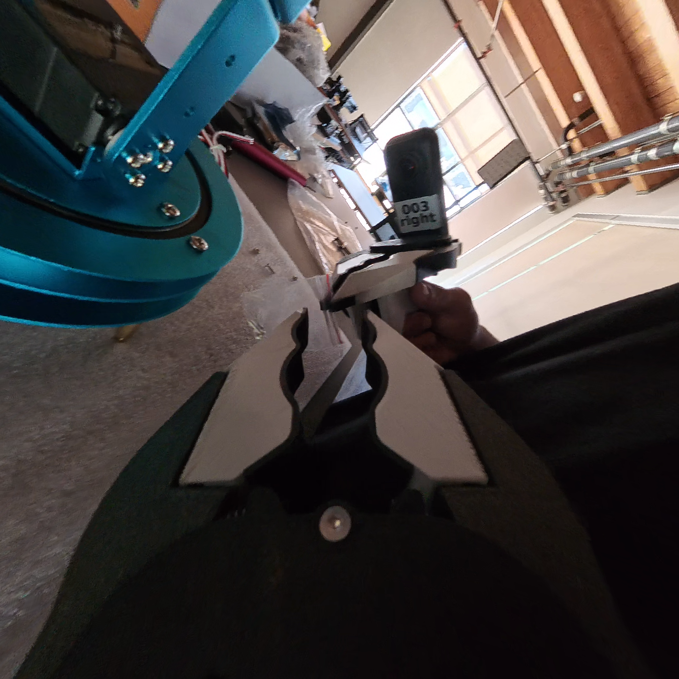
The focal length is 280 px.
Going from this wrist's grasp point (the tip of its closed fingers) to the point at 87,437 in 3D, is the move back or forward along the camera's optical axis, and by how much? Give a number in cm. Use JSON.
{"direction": "back", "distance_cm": 4.1}

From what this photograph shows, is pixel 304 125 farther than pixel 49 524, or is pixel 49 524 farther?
pixel 304 125

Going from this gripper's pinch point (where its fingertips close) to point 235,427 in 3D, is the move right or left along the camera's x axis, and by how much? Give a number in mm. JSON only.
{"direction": "left", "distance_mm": 27}

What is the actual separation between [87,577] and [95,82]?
0.11m

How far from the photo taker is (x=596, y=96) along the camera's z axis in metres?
3.31

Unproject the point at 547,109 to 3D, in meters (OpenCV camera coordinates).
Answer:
(3.287, -3.628, 4.500)

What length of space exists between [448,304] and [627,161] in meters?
4.41

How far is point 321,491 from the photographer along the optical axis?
0.18 meters

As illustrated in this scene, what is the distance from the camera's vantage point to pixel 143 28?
26.1cm

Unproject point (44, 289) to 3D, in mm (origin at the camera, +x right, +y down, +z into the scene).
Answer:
(-76, -13, 73)

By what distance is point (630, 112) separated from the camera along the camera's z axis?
3202 millimetres

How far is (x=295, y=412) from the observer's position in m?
0.08

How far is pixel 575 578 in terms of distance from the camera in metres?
0.05

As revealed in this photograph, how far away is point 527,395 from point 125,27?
27.3 cm

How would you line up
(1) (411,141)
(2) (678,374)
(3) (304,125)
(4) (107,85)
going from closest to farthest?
1. (4) (107,85)
2. (2) (678,374)
3. (1) (411,141)
4. (3) (304,125)

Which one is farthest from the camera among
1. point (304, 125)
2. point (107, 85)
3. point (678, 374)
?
point (304, 125)

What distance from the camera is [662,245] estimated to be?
2459 millimetres

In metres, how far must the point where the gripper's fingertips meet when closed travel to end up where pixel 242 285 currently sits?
0.11

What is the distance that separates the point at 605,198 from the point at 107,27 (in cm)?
608.1

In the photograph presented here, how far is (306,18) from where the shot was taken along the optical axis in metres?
3.19

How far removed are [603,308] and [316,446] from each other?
0.26 meters

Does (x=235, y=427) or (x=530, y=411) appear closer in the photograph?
(x=235, y=427)

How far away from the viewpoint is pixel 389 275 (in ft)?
0.56

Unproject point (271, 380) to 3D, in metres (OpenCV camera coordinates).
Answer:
(-0.022, 0.013, 0.090)

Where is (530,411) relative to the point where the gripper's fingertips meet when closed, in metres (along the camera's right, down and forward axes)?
(0.131, 0.064, 0.042)

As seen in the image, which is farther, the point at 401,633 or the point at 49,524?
the point at 49,524

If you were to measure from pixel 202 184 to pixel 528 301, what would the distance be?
3.78m
